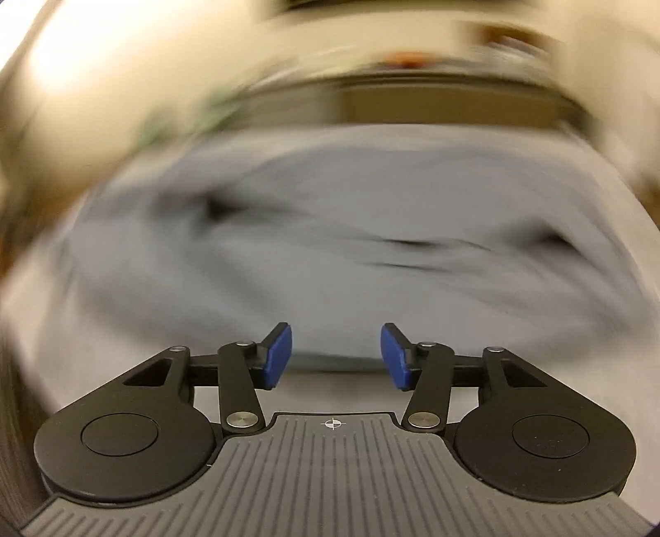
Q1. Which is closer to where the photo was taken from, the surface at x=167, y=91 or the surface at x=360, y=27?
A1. the surface at x=360, y=27

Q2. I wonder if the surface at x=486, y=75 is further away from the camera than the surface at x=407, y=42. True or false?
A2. false

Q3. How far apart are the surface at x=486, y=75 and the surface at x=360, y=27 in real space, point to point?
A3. 0.74 m

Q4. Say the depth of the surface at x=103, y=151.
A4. 2.17 m

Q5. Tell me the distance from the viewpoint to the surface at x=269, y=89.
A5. 1.40 m

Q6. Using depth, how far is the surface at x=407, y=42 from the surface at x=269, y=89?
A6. 0.80 m

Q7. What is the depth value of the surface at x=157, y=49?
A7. 1.49 m

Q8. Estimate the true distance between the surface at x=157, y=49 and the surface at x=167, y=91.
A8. 0.35 m

